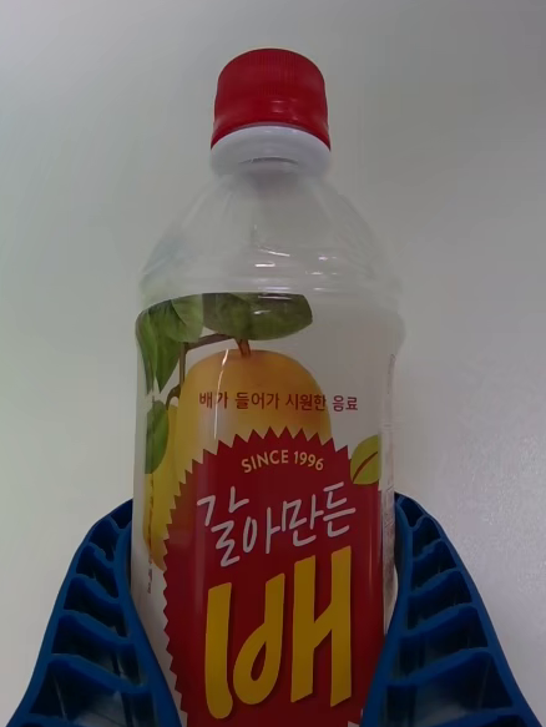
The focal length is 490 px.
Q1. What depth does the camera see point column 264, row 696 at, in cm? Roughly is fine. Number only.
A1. 9

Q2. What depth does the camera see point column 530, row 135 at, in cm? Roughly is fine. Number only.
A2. 15

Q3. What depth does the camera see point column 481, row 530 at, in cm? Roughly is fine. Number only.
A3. 14

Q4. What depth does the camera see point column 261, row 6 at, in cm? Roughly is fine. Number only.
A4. 21

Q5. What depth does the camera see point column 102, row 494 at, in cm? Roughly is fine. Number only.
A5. 19

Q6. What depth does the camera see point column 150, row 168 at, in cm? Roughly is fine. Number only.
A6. 22

